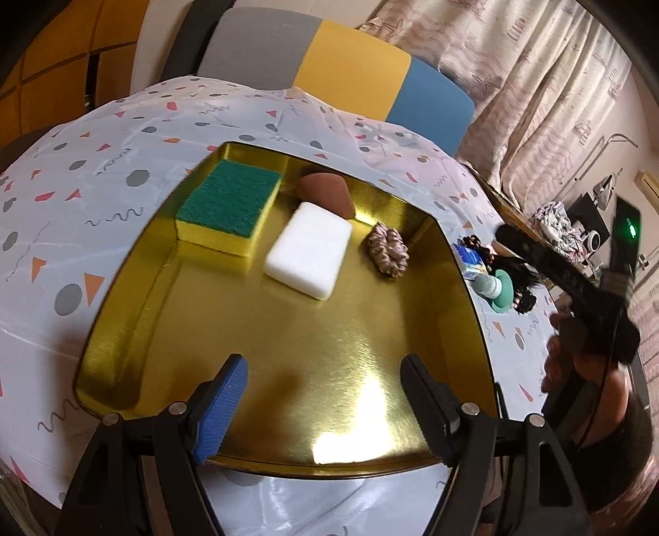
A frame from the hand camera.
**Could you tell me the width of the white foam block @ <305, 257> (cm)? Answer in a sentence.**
Edge to edge, the white foam block @ <305, 257> spans 5.8 cm.

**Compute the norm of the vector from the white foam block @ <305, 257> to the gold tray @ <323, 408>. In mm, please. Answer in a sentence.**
The Euclidean distance from the white foam block @ <305, 257> to the gold tray @ <323, 408> measures 117 mm.

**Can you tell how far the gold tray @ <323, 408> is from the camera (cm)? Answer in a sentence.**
The z-distance from the camera to the gold tray @ <323, 408> is 16.3 cm.

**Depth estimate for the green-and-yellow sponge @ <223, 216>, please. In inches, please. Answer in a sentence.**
Along the camera's viewing axis, the green-and-yellow sponge @ <223, 216> is 7.5 in out.

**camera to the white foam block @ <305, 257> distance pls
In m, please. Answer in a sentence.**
The white foam block @ <305, 257> appears at a camera distance of 0.205 m.

